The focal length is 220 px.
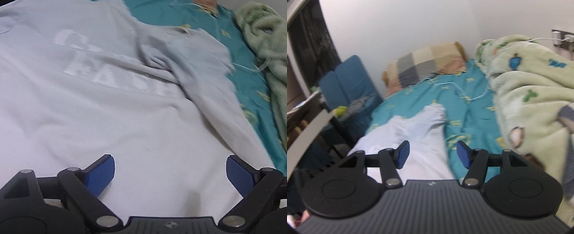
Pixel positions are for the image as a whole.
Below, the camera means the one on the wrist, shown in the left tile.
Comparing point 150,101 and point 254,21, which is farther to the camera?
point 254,21

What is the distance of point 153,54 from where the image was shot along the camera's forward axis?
12.97 inches

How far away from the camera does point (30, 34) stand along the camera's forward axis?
253 millimetres

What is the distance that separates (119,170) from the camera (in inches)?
7.63

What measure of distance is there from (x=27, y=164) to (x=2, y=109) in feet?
0.203

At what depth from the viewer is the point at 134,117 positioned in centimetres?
24.3

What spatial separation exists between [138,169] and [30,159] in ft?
0.332

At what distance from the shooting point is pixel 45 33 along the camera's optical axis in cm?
26.5

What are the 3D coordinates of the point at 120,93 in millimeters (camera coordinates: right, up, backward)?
(-27, 28, -255)

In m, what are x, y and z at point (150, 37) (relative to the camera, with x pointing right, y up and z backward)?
(0.010, 0.130, -0.339)

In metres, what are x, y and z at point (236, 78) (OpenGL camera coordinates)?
(0.251, 0.105, -0.543)

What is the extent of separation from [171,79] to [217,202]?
187mm

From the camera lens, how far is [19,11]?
266 mm

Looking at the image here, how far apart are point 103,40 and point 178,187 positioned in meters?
0.224

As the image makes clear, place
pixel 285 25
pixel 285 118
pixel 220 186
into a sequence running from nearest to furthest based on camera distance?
pixel 220 186
pixel 285 118
pixel 285 25

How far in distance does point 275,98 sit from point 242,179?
1.639 ft

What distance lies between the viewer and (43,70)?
0.225m

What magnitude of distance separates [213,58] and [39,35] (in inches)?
11.72

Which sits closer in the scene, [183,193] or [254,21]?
[183,193]

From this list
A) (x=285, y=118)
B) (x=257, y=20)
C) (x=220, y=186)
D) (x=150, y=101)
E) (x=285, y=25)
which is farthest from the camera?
(x=257, y=20)

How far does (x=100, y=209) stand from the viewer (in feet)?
0.231

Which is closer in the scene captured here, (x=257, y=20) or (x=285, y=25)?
(x=285, y=25)

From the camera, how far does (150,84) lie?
299mm
